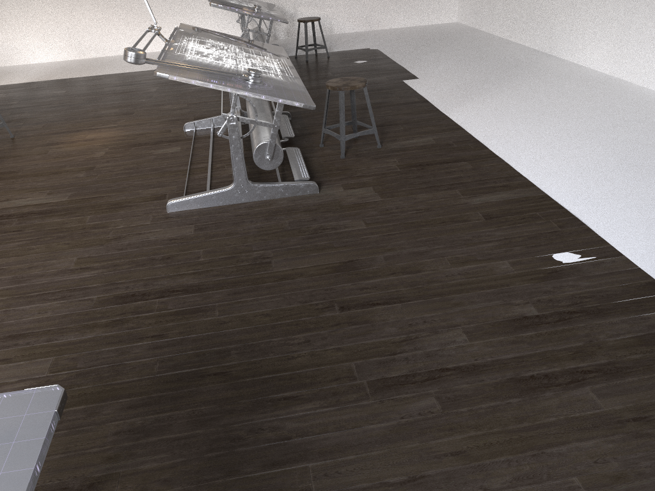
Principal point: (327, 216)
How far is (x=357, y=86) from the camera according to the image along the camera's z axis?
412 cm

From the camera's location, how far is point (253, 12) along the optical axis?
6596mm

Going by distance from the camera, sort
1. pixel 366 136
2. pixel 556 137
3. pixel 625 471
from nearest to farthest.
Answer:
pixel 625 471 < pixel 556 137 < pixel 366 136

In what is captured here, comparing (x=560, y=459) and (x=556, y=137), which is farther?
(x=556, y=137)

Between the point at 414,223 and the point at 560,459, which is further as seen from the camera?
the point at 414,223

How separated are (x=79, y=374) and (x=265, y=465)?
3.05 ft

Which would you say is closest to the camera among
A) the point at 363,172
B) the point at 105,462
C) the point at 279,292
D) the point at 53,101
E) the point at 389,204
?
the point at 105,462

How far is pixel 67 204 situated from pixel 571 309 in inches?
125

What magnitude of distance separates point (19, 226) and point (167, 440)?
2250 mm

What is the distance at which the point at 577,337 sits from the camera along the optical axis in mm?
2279

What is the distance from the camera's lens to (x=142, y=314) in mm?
2622

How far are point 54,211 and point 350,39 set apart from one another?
6.27m

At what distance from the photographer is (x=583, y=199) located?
11.1ft

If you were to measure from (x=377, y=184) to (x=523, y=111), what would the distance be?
1.97 m

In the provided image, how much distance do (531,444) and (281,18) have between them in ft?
19.7

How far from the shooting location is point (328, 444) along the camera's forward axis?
6.19ft

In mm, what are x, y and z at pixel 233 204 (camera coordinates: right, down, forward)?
(-607, -71, 3646)

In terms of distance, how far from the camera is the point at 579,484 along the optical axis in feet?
5.54

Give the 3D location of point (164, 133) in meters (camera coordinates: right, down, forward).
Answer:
(-1.48, -0.75, 5.13)

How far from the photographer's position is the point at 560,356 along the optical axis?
219 centimetres

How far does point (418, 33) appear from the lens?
898 centimetres

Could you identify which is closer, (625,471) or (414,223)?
(625,471)

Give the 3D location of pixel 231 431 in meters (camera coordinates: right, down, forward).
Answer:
(-0.33, 0.75, 1.96)
